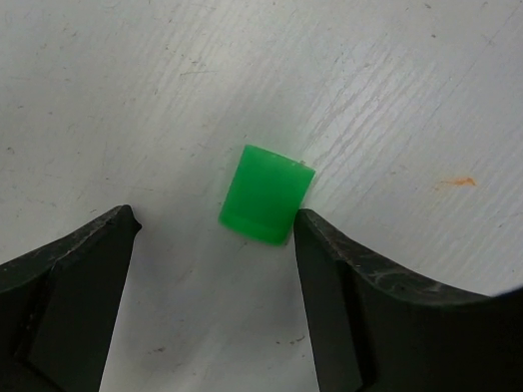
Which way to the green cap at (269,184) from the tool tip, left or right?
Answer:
Pretty sure it's right.
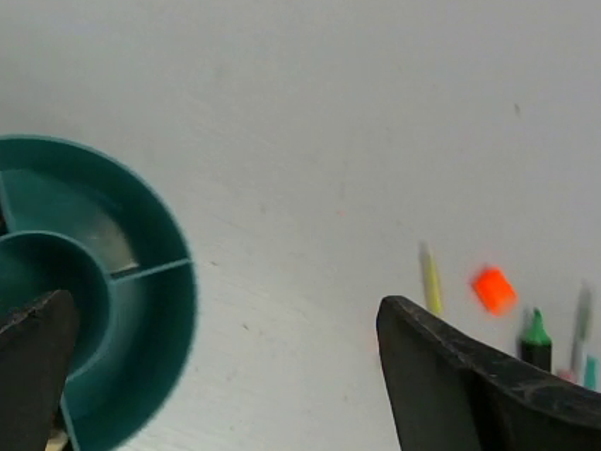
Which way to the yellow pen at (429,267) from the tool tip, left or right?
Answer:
Pretty sure it's right.
